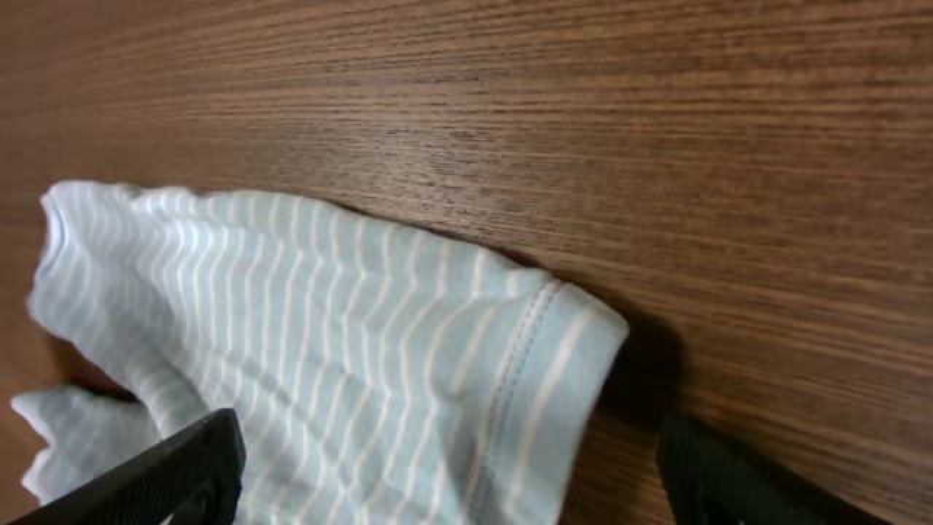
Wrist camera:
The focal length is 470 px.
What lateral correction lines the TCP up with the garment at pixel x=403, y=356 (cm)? 1.7 centimeters left
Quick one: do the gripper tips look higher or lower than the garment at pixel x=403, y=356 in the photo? lower
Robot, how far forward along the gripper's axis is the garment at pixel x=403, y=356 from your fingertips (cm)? 4.0 centimeters
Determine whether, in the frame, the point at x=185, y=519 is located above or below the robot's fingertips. below
